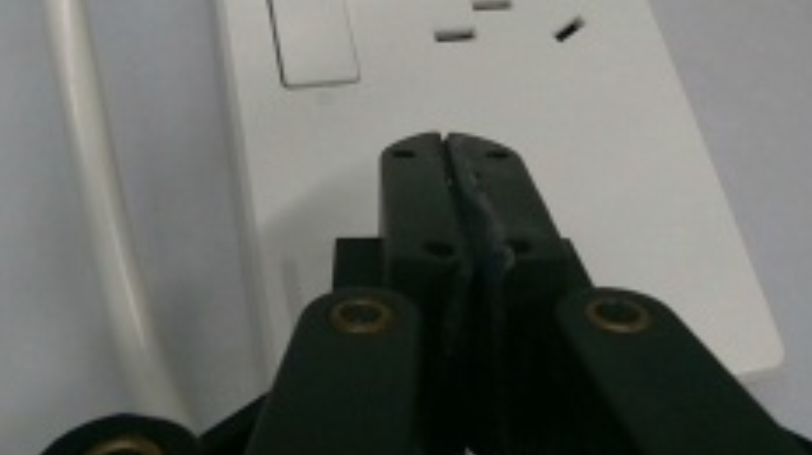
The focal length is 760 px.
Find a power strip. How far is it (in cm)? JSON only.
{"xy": [435, 8], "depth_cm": 14.1}
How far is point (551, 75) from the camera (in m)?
0.14
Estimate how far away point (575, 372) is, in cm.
7.0
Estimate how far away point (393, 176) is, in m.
0.10
